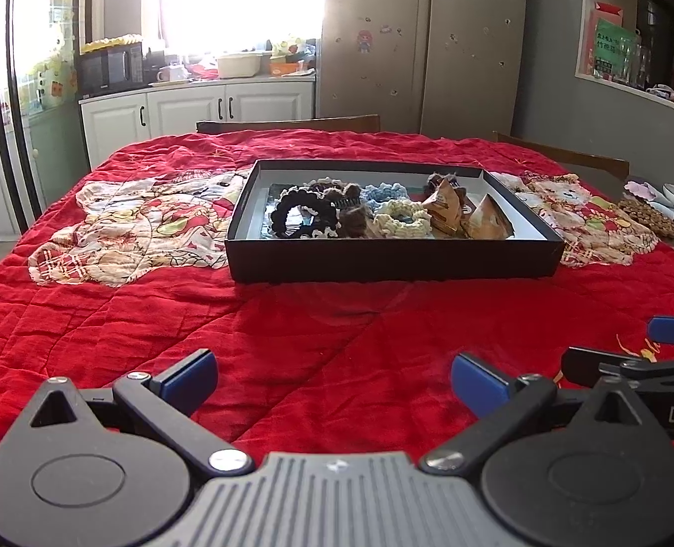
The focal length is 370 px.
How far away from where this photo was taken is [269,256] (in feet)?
0.981

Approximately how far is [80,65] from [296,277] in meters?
2.189

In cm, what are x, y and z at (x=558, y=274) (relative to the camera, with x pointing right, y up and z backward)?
(23.0, -0.3, -33.9)

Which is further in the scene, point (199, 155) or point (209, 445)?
point (199, 155)

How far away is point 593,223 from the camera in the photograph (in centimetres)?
45.2

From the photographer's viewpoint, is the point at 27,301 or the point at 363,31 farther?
the point at 363,31

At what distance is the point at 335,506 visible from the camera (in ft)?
0.164

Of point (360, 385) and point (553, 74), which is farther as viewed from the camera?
point (553, 74)

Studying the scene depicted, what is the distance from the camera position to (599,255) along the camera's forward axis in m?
0.375

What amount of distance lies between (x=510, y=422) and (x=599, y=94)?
1481 mm

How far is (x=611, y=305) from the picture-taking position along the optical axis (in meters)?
0.296

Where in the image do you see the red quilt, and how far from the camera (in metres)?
(322, 327), 0.272 metres

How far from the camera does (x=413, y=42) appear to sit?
130.2 cm

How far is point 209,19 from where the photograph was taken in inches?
71.05

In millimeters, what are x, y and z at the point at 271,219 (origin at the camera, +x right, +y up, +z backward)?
(-63, 52, -352)

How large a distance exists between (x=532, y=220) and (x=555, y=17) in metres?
1.467

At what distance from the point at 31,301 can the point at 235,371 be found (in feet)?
0.756

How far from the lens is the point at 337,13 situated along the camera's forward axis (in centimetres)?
121.9
